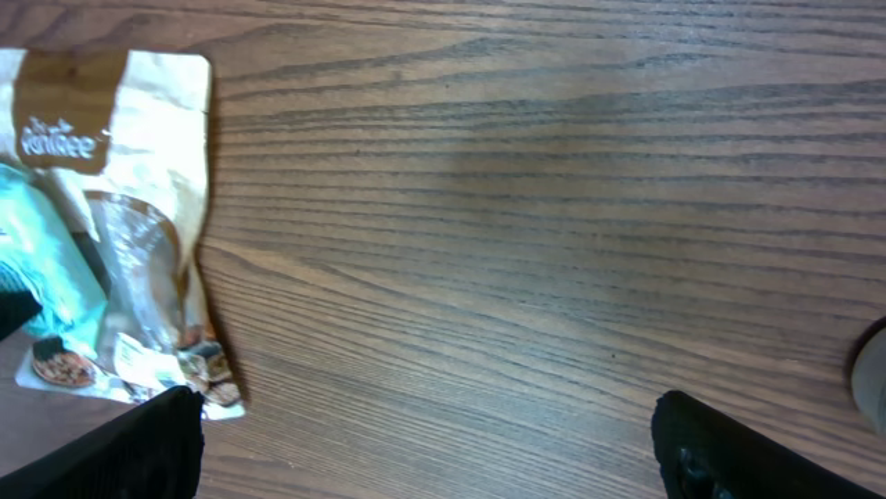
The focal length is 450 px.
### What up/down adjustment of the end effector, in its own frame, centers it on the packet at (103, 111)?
4.0 cm up

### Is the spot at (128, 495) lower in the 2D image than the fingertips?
Yes

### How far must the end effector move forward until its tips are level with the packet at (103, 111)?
16.1 cm

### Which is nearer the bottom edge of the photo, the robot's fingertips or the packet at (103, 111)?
The robot's fingertips

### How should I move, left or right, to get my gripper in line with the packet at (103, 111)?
Left

